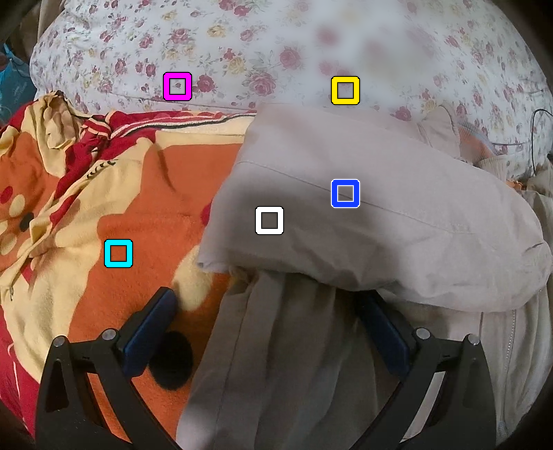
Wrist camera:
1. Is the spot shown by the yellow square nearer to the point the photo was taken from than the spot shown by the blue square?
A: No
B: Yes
A
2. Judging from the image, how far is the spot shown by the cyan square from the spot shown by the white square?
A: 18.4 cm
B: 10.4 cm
B
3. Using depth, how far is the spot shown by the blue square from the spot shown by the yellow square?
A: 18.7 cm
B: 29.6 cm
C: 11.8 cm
A
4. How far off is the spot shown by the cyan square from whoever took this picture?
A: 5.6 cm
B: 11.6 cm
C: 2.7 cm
B
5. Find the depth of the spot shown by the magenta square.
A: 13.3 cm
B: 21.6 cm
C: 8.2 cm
B
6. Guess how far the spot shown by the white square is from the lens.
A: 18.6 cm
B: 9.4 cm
B
